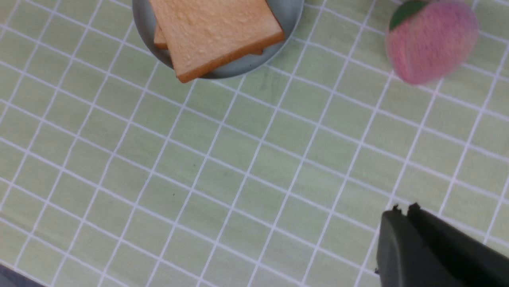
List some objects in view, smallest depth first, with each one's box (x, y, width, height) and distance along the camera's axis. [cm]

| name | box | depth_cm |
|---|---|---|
| pink peach | [386, 0, 92, 85] | 31.6 |
| bread slice | [149, 0, 136, 83] | 37.3 |
| gray plate | [132, 0, 172, 79] | 39.3 |
| bread slice | [154, 22, 109, 33] | 39.4 |

